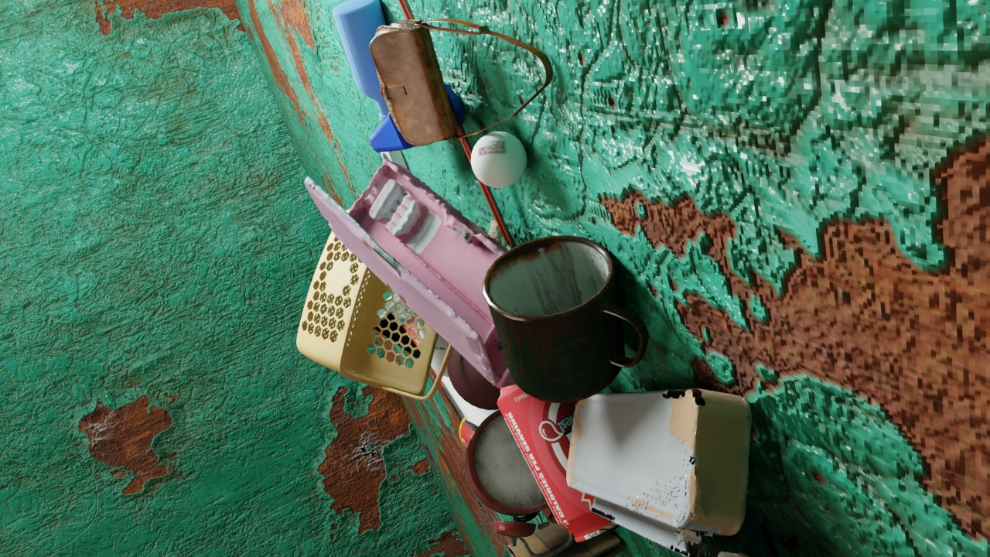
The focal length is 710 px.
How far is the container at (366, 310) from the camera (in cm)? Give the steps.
Endpoints: (310, 279), (431, 394)
Physical size ≈ 17.2 cm
Size in the image = √((431 - 310)² + (394 - 279)²) = 167 px
Depth = focal length · physical size / size in the image = 710 · 17.2 / 167 = 73.1 cm
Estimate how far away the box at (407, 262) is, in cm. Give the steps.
Endpoints: (306, 188), (513, 382)
Physical size ≈ 23.2 cm
Size in the image = √((513 - 306)² + (382 - 188)²) = 284 px
Depth = focal length · physical size / size in the image = 710 · 23.2 / 284 = 58.0 cm
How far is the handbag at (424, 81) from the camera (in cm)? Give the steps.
Endpoints: (377, 76), (552, 76)
Physical size ≈ 12.1 cm
Size in the image = 552 - 377 = 175 px
Depth = focal length · physical size / size in the image = 710 · 12.1 / 175 = 49.1 cm
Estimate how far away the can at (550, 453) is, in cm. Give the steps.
Endpoints: (512, 386), (591, 538)
Physical size ≈ 14.7 cm
Size in the image = √((591 - 512)² + (538 - 386)²) = 171 px
Depth = focal length · physical size / size in the image = 710 · 14.7 / 171 = 61.0 cm
